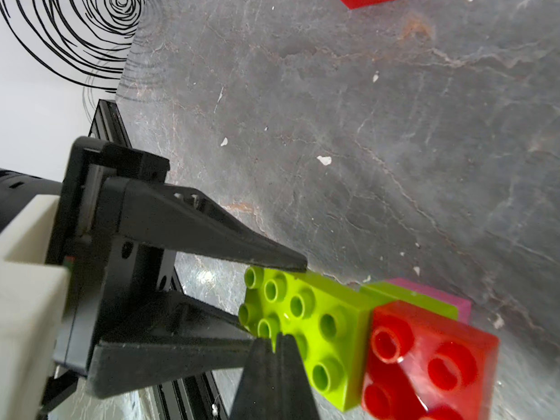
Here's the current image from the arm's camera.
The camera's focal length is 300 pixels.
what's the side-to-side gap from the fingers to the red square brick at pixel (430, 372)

4.5 centimeters to the right.

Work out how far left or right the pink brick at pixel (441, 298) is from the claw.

7.0 centimeters to the right.

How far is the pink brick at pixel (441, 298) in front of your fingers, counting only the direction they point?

3.0 centimeters.

